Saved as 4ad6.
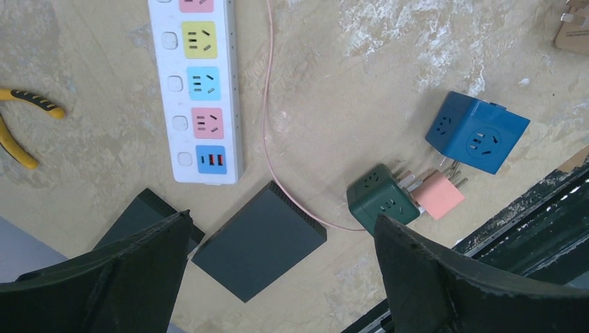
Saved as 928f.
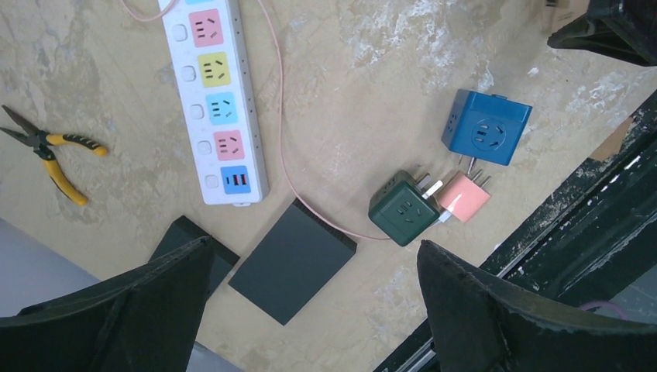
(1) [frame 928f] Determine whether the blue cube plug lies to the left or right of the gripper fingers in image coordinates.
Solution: right
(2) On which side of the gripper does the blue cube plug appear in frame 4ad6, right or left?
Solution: right
